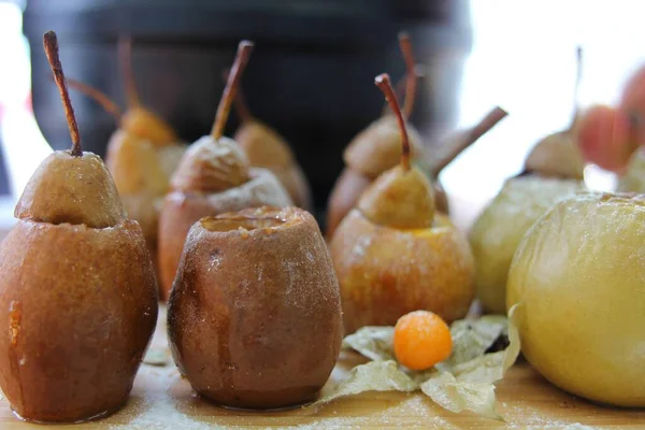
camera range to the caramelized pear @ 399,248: 39.3 centimetres.
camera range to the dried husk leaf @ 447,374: 35.6 centimetres.
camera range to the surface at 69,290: 32.1 centimetres.
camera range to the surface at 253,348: 33.3 centimetres.
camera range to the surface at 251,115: 53.2 centimetres.
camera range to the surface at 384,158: 46.6 centimetres.
